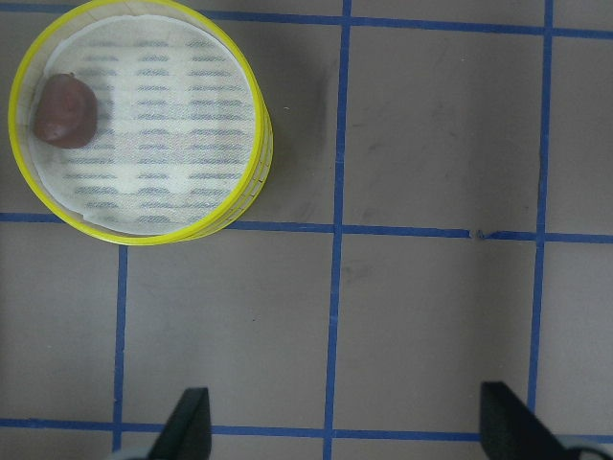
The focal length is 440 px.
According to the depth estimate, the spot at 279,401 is twenty inches from the camera.
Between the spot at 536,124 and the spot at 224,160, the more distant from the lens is the spot at 536,124.
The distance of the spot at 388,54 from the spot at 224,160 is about nine inches.
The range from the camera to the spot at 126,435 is twenty inches.
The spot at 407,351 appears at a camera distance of twenty inches.
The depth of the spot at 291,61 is twenty inches.
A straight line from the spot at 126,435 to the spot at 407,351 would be thirteen inches long.
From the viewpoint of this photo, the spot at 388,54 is twenty inches away.
